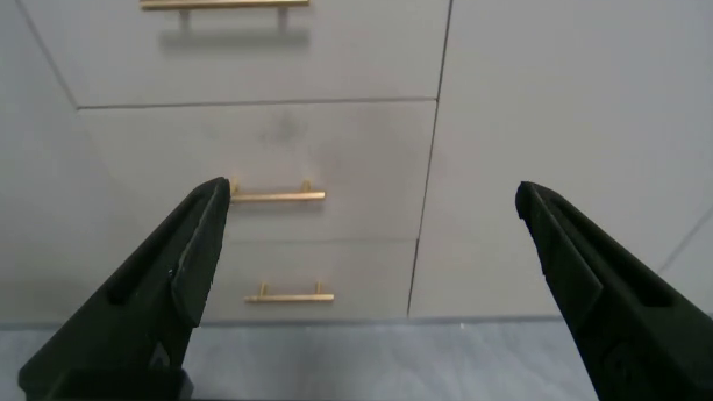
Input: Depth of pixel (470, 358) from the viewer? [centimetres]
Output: 78.2 centimetres.
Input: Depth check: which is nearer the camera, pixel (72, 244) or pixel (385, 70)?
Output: Pixel (385, 70).
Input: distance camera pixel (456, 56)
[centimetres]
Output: 43.7 centimetres.
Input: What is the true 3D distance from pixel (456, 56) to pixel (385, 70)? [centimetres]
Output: 8.2 centimetres.
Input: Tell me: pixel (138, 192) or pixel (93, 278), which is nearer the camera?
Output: Pixel (138, 192).
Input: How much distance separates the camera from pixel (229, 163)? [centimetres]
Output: 51.2 centimetres.
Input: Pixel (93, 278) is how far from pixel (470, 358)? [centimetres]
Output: 74.1 centimetres.
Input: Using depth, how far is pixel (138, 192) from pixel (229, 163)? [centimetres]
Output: 14.9 centimetres.
